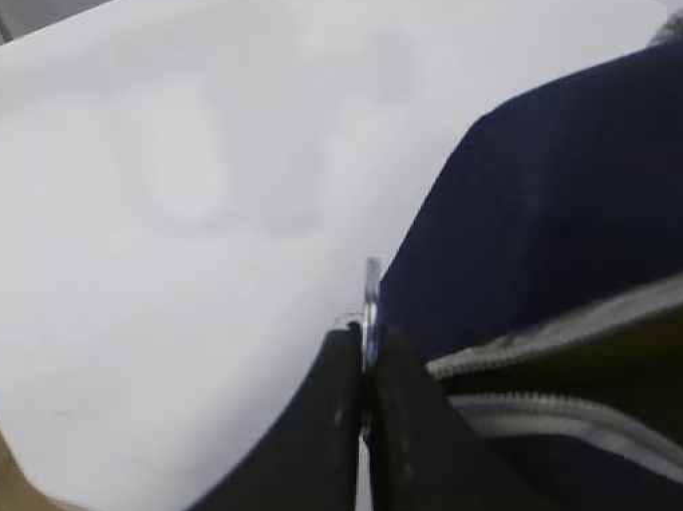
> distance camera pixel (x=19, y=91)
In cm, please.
54.0 cm.
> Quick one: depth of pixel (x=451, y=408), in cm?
8.9 cm.
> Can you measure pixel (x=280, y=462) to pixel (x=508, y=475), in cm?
2.6 cm.
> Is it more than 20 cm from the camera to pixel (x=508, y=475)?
No.
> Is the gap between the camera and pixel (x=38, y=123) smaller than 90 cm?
Yes.
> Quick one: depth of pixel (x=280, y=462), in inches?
3.1 in.
